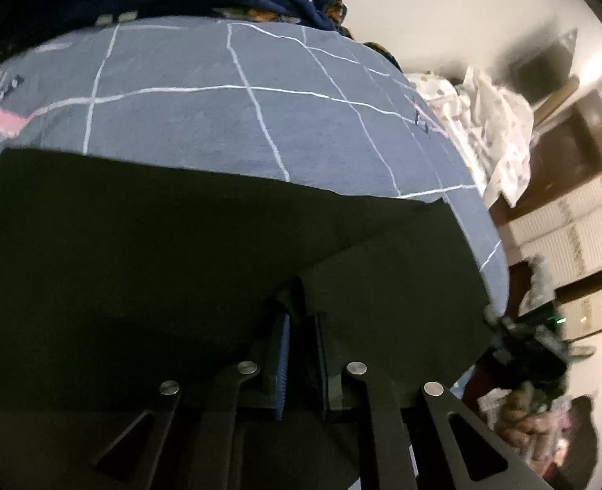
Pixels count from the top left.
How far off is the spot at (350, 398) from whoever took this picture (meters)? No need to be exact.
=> 0.06 meters
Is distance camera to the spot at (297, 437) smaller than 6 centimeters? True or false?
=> false
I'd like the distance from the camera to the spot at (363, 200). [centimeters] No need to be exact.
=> 19 centimeters
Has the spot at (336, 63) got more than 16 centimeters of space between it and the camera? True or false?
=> true
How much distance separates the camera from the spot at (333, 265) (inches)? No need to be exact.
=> 6 inches
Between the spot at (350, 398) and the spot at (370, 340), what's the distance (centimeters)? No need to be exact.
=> 9 centimeters
